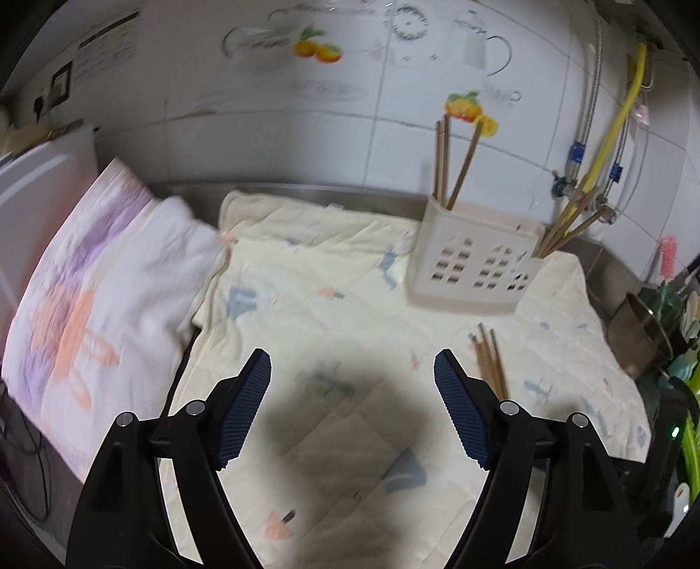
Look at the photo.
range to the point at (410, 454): 0.204 m
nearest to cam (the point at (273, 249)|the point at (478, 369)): the point at (478, 369)
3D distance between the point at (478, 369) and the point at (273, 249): 0.326 m
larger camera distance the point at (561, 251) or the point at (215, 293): the point at (561, 251)
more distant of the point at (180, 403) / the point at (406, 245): the point at (406, 245)
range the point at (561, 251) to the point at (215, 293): 0.662 m
